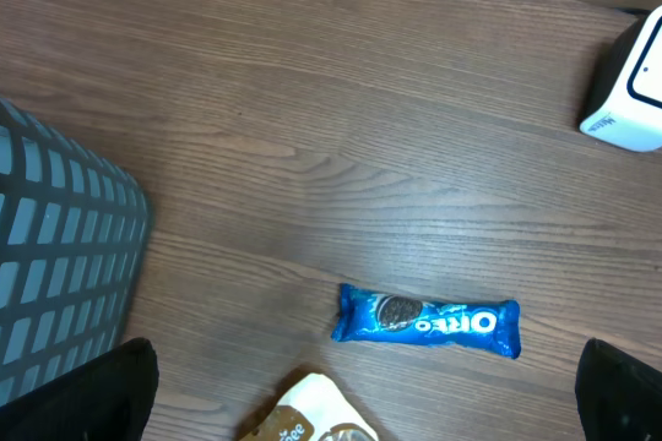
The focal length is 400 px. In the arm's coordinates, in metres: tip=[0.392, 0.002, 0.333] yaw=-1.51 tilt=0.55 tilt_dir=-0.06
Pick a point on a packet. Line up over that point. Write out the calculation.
Packet: pixel (381, 317)
Going straight down, the gripper lands at: (337, 279)
Offset right in the picture ≈ 0.044 m
Offset up in the picture ≈ -0.036 m
Picture right, in the arm's axes = (cos(yaw), sin(yaw)) = (cos(-1.51), sin(-1.51)) = (0.061, -0.998)
Picture up, in the arm's axes = (-sin(yaw), cos(yaw)) = (0.998, 0.061)
Move = offset right × picture right + offset up × picture up = 0.044 × (0.061, -0.998) + (-0.036) × (0.998, 0.061) = (-0.033, -0.046) m
Goal = tip + move = (0.392, 0.002) + (-0.033, -0.046) = (0.359, -0.044) m
Length of the move = √((-0.033)² + (-0.046)²) = 0.057 m
Lined up before the move (within 0.02 m)? 0.057 ≥ 0.02, so no
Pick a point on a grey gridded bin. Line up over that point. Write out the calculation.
Grey gridded bin: pixel (58, 207)
Going straight down, the gripper lands at: (337, 279)
Offset right in the picture ≈ -0.172 m
Offset up in the picture ≈ 0.053 m
Picture right, in the arm's axes = (cos(yaw), sin(yaw)) = (cos(-1.51), sin(-1.51)) = (0.061, -0.998)
Picture up, in the arm's axes = (-sin(yaw), cos(yaw)) = (0.998, 0.061)
Move = offset right × picture right + offset up × picture up = -0.172 × (0.061, -0.998) + 0.053 × (0.998, 0.061) = (0.042, 0.175) m
Goal = tip + move = (0.392, 0.002) + (0.042, 0.175) = (0.434, 0.177) m
Length of the move = √(0.042² + 0.175²) = 0.180 m
Lined up before the move (within 0.02 m)? 0.180 ≥ 0.02, so no
